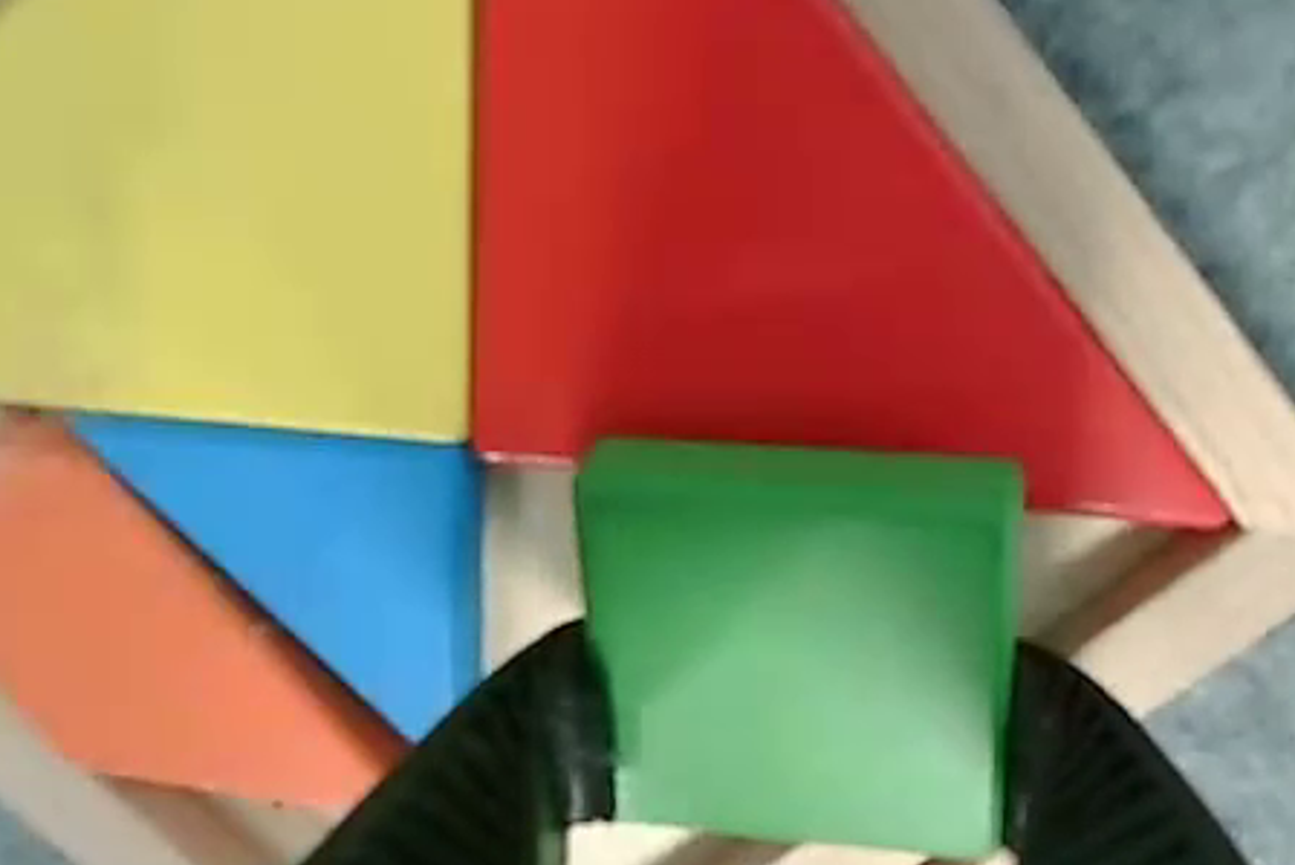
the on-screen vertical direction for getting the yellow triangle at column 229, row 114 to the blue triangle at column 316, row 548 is down
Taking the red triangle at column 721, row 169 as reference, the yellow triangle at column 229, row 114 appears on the left side in the photo.
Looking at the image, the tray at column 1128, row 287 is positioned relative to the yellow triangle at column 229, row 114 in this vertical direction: down.
